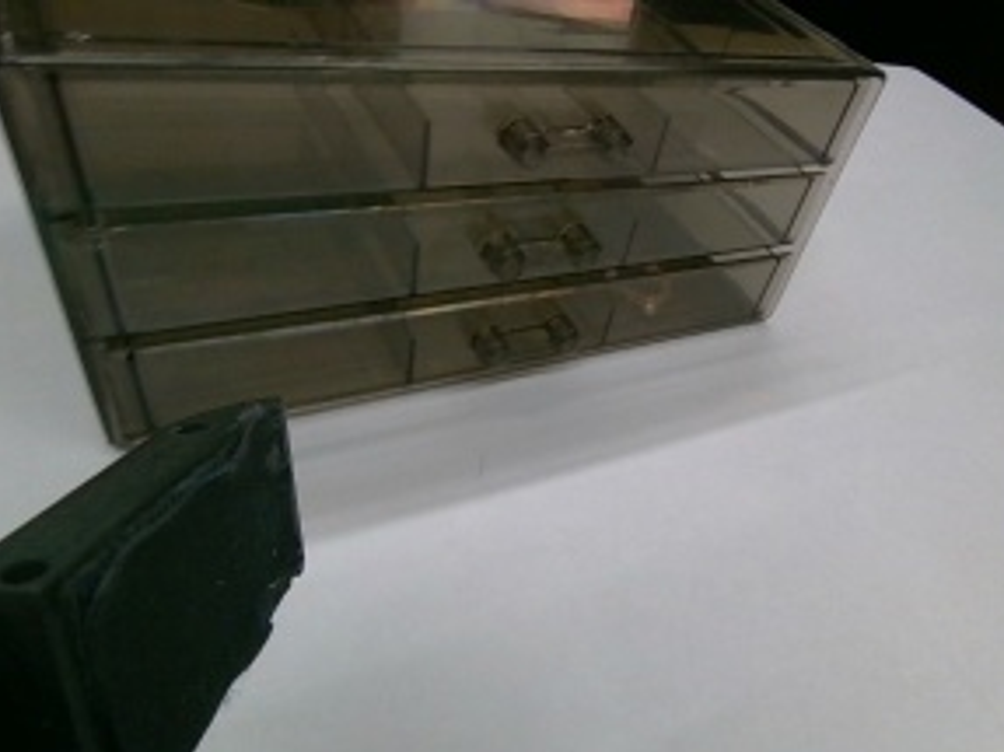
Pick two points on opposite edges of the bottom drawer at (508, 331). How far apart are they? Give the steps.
Actual size ≈ 22.3 cm
Edge pixels: (98, 394), (765, 292)
Size in pixels = √((765 − 98)² + (394 − 292)²) = 675 px
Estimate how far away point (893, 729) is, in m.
0.20
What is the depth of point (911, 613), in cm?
23.0
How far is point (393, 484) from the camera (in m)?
0.21
